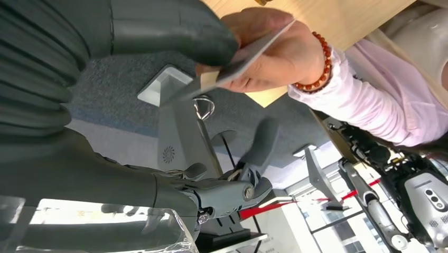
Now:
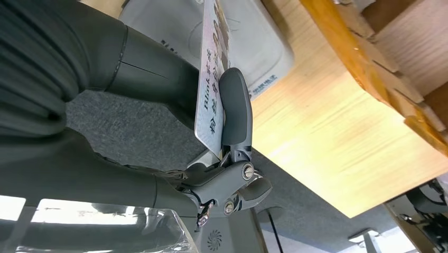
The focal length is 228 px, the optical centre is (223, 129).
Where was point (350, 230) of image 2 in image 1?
[293, 147]
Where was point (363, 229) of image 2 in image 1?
[304, 144]
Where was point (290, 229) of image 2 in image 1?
[243, 150]
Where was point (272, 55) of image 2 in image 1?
out of view
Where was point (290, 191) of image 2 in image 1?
[240, 115]
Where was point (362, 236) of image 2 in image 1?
[303, 150]
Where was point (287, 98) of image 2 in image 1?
out of view
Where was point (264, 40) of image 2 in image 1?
out of view
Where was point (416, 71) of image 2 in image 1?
out of view
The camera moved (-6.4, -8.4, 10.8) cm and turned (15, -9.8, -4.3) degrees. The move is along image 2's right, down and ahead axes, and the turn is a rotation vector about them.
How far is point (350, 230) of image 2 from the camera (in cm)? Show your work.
Same point in image 1: (293, 147)
Lens distortion: small
With the camera's turn undone = (293, 147) rotated by (-15, 9.8, 4.3) degrees = (341, 221)
Disparity in x = 341 - 350 = -9 px, too small to triangulate
Depth ≈ 281.0 cm
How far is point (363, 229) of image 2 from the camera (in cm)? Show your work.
Same point in image 1: (304, 144)
Lens distortion: small
With the camera's turn undone = (304, 144) rotated by (-15, 9.8, 4.3) degrees = (354, 219)
Disparity in y = 219 - 229 = -10 px
Pixels from centre = 219 - 129 = 90 px
Depth = (focal length × move down - pixels from centre × move ahead) / disparity = (228 × (-8.4) - 90 × 10.8) / (-10) = (-1915.2 - 972) / (-10) = -2887.2 / (-10) = 288.7 cm
